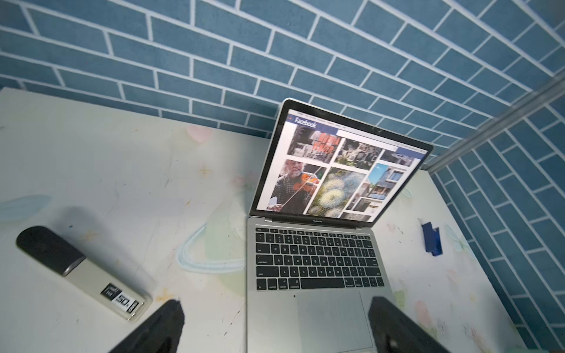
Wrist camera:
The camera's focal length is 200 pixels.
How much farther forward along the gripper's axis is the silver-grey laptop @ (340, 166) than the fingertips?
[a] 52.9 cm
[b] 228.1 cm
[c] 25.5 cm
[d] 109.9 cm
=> c
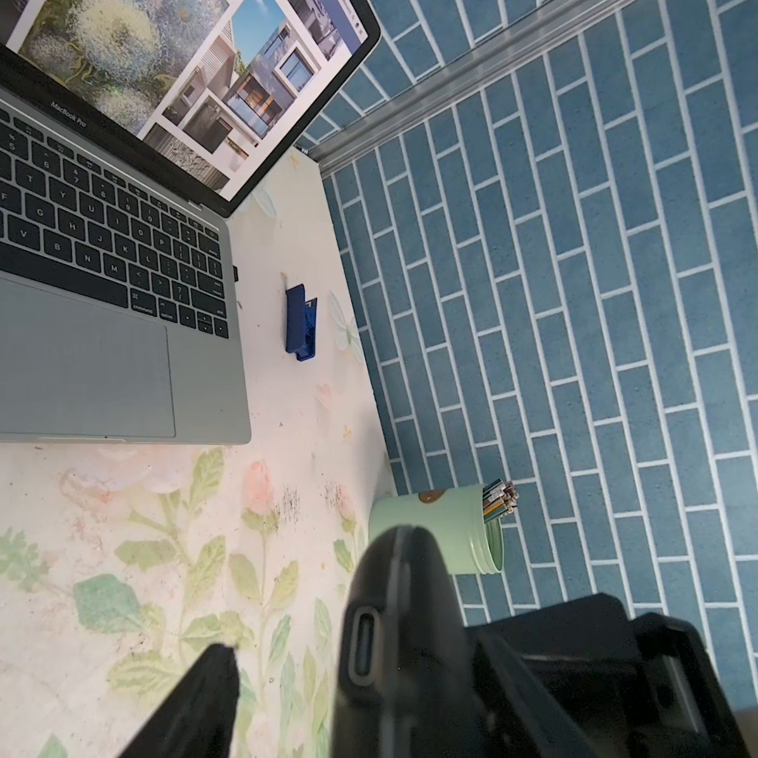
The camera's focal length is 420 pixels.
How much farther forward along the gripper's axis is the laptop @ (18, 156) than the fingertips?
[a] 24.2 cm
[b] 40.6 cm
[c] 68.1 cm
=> a
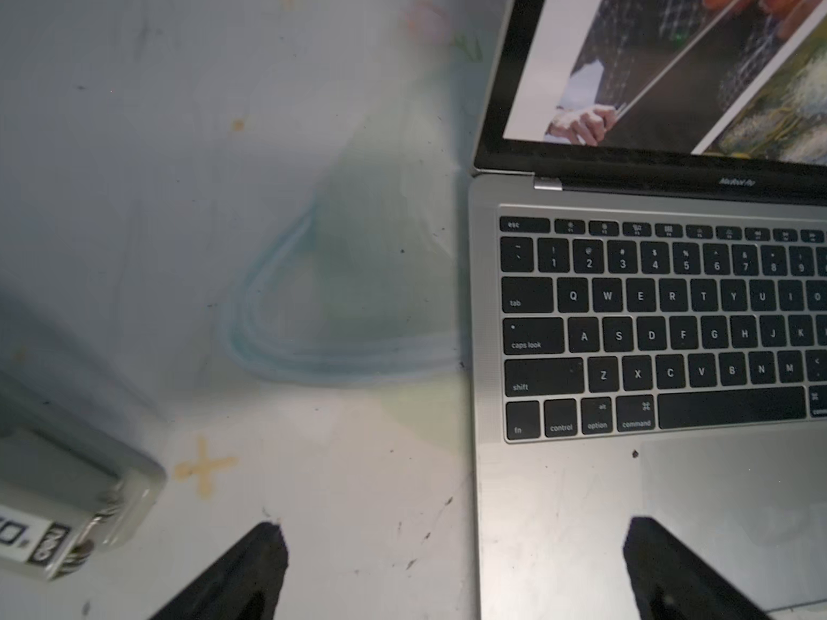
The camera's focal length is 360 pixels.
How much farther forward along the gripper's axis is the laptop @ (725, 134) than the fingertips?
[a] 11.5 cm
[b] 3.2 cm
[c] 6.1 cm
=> a
